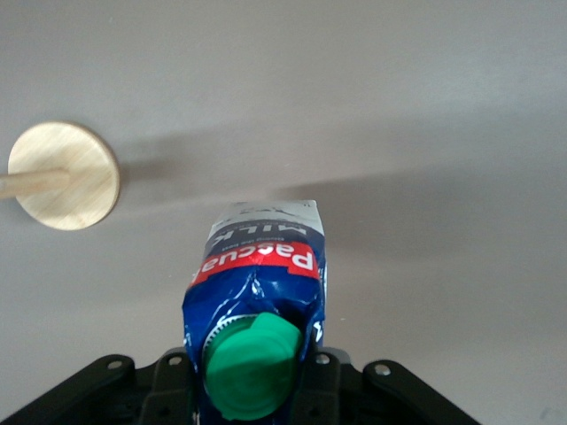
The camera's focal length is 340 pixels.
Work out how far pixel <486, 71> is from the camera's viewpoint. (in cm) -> 36.8 centimetres
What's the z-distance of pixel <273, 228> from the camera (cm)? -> 14.7 centimetres
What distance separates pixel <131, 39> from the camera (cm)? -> 36.6 centimetres
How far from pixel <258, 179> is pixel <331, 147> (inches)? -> 3.6 inches
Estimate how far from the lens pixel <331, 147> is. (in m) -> 0.388 metres
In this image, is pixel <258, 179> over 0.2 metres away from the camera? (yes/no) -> yes
